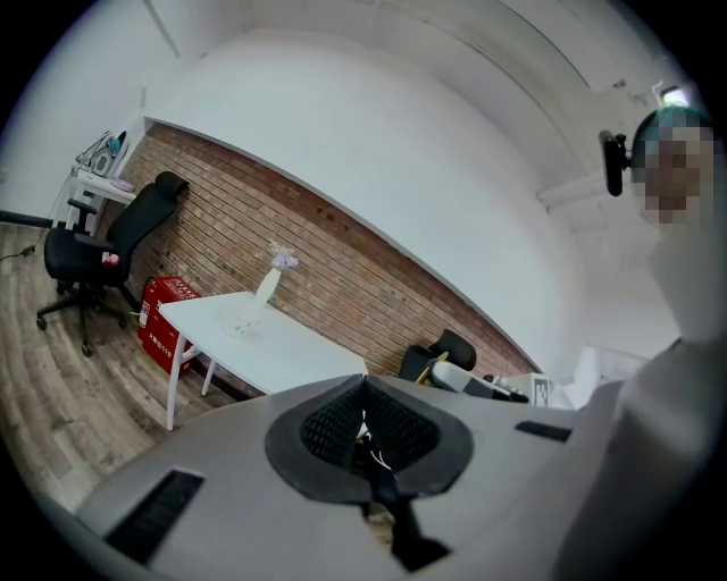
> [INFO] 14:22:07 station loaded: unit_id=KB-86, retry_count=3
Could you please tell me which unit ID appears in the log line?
The unit ID in the log line is KB-86.
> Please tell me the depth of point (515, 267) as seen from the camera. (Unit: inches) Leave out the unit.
41.6
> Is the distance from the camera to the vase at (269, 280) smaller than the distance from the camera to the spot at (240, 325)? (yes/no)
No
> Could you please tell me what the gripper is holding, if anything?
The gripper does not appear to be holding anything.
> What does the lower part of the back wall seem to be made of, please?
Reddish-brown brick
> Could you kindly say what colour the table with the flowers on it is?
The table is white.
